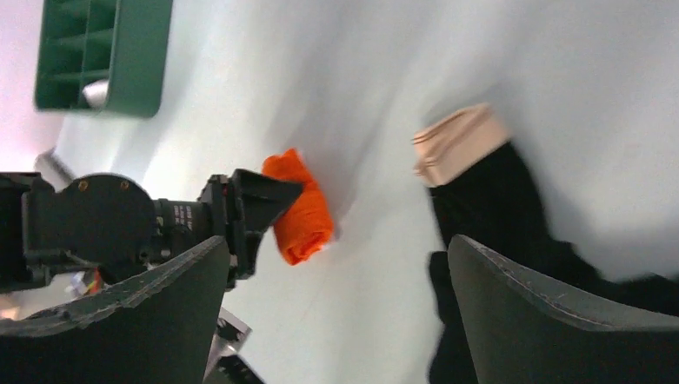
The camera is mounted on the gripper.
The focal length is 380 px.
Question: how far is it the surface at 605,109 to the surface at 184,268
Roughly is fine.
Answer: 0.32 meters

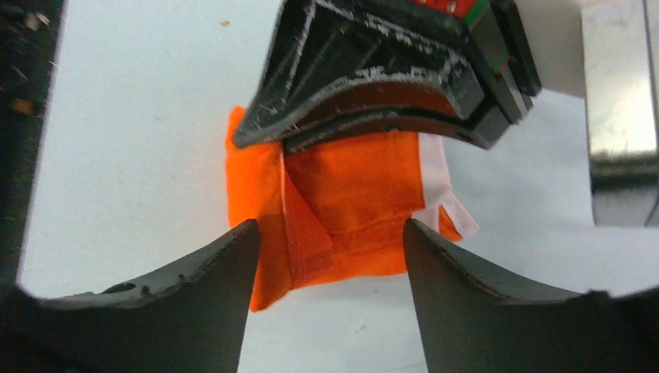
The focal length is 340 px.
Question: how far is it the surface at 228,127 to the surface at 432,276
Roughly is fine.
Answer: 0.15 meters

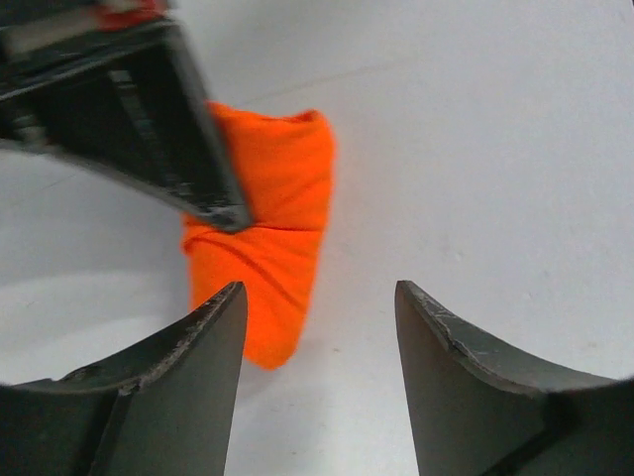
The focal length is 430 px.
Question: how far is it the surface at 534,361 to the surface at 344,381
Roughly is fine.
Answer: 0.13 meters

